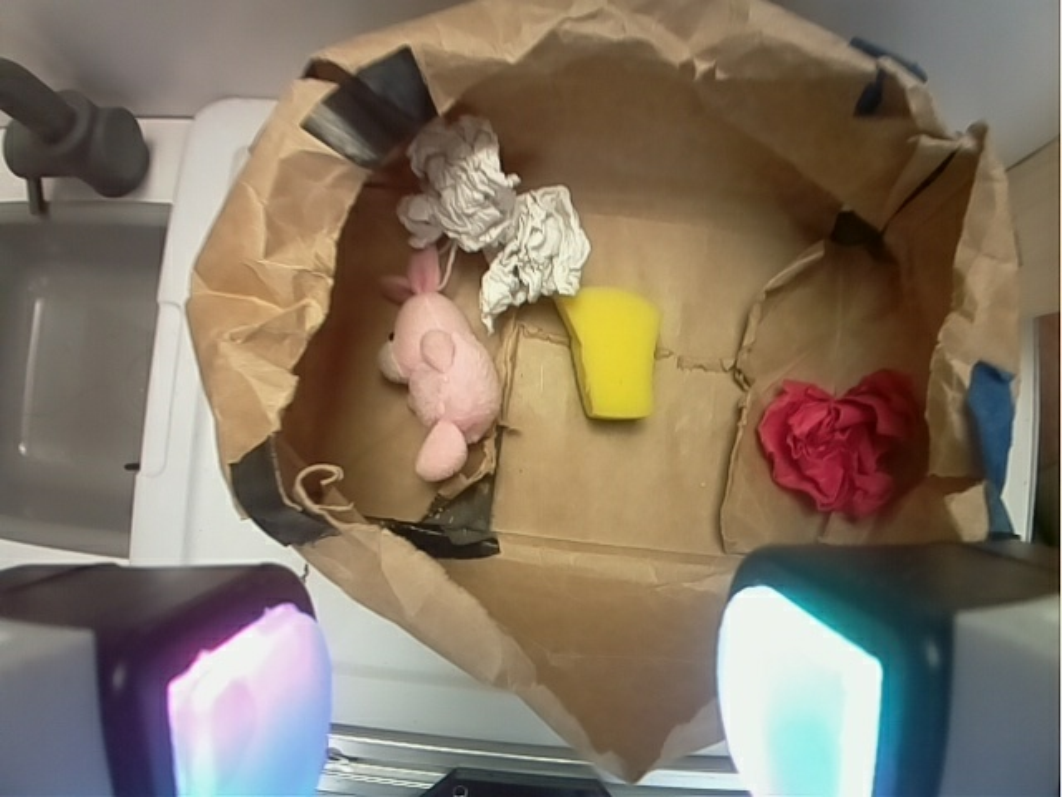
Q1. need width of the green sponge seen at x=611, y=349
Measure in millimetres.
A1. Somewhere near 33 millimetres.

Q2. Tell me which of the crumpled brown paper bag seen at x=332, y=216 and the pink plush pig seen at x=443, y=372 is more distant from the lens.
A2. The more distant is the pink plush pig.

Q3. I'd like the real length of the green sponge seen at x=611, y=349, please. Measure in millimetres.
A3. 52 millimetres, roughly.

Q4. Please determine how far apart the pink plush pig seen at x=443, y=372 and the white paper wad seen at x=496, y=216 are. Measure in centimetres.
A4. Somewhere around 6.0 centimetres.

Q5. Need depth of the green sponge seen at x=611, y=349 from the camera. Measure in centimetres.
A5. I'd say 21.7 centimetres.

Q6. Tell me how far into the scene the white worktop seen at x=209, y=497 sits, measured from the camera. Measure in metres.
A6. 0.244 metres.

